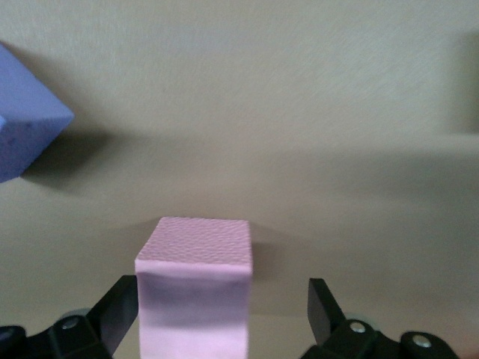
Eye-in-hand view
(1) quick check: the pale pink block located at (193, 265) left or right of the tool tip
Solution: My answer: left.
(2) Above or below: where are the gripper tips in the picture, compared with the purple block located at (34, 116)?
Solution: In the picture, the gripper tips are below the purple block located at (34, 116).
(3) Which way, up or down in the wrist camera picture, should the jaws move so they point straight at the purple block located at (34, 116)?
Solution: Up, in the image.
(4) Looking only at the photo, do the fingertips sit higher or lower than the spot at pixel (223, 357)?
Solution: In the photo, the fingertips appear higher than the spot at pixel (223, 357).
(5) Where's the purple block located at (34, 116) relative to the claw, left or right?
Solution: Left, I think.
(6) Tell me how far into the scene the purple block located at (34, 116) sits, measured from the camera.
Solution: That's 14.6 centimetres.
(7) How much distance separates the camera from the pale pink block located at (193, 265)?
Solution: It's about 13.9 centimetres away.
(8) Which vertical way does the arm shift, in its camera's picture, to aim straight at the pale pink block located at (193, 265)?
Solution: Move up in the image.
